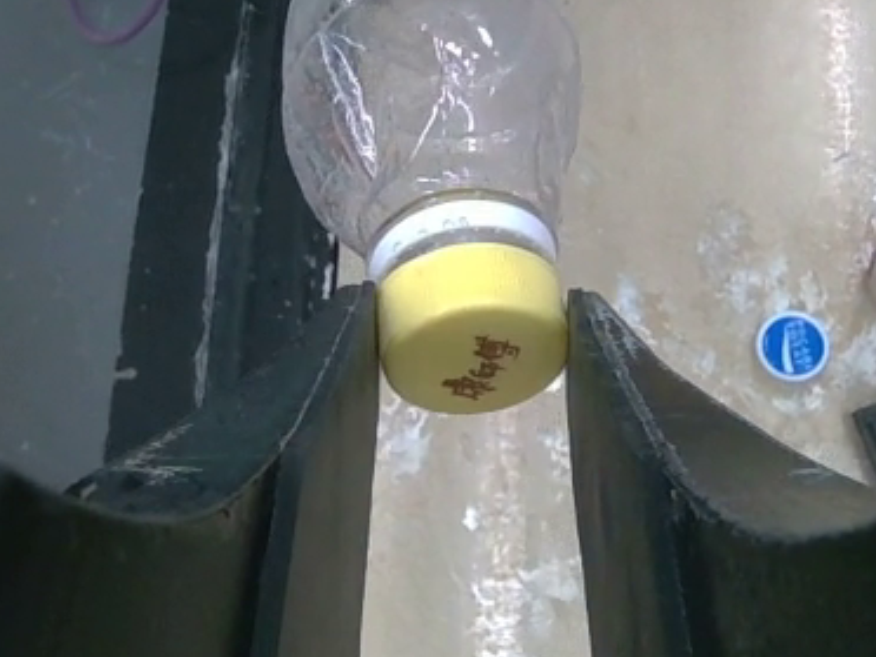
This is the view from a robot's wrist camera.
1. In a Ken Burns effect going from the yellow cap at (469, 314) to the blue cap at (792, 349), does the view drift left or right?
Right
2. Suppose a sound pulse were emitted from the camera. Which would it hit later, the blue cap at (792, 349) or the bottle at (432, 67)?
The blue cap
3. Which way should the camera turn, left or right, for the blue cap at (792, 349) to leave the frame before whatever is at the centre of the current view does?
Left
4. Would a line sliding down from the top of the photo reach the blue cap at (792, 349) before the bottle at (432, 67)?
No
5. To make 'the bottle at (432, 67) is ___ the camera than the blue cap at (792, 349)' true, which would you put in the blank, farther from or closer to?
Closer to
